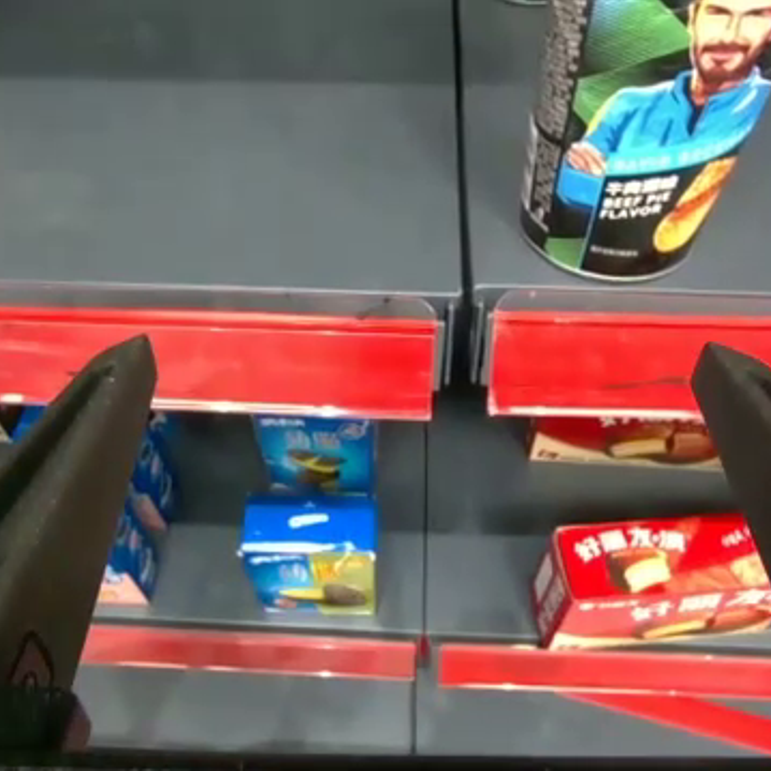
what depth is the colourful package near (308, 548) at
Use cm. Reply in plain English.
The depth is 50.7 cm.
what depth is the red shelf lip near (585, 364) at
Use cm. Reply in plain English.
The depth is 27.0 cm.
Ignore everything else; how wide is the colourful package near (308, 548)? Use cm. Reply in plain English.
That'd be about 9.9 cm.
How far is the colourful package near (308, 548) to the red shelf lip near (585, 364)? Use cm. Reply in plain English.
I get 29.9 cm.
